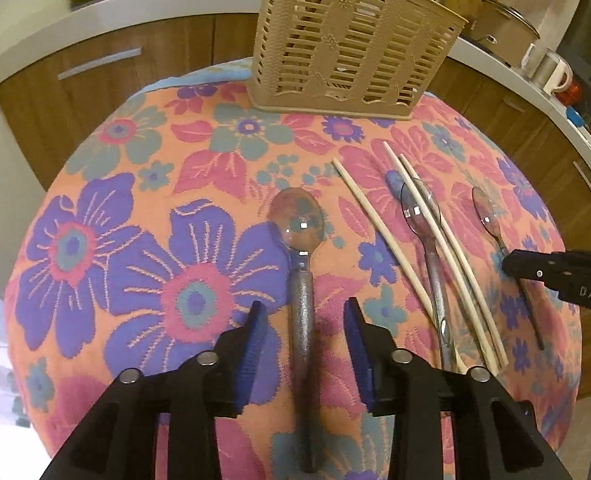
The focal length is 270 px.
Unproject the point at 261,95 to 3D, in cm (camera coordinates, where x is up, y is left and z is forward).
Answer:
(12.7, 3.0, 20.7)

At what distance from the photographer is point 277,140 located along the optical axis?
199mm

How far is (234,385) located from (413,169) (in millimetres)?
215

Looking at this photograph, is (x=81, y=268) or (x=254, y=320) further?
(x=81, y=268)

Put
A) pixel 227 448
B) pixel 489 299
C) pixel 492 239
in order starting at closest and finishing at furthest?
pixel 227 448, pixel 489 299, pixel 492 239

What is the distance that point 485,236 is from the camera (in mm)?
197

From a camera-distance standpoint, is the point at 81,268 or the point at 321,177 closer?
the point at 81,268

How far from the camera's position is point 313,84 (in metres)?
0.20

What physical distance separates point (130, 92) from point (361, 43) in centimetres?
34.6

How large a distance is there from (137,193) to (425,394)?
184 mm

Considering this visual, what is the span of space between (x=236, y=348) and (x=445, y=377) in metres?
0.07

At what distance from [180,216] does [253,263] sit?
5.4 cm

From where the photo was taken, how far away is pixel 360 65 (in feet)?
0.63

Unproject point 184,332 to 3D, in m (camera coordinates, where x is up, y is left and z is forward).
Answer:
(-0.046, 0.056, 0.119)

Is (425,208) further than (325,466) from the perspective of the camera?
Yes

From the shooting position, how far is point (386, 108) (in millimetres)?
245

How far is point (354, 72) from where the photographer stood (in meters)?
0.20

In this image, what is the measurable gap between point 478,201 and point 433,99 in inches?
8.23

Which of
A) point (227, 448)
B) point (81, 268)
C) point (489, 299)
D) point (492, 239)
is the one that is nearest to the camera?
point (227, 448)

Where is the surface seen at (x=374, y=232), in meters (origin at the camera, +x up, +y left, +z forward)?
(0.005, -0.053, 0.172)

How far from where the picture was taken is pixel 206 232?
0.486 feet

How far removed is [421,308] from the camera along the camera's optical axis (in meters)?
0.15

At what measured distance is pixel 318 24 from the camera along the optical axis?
0.15 meters
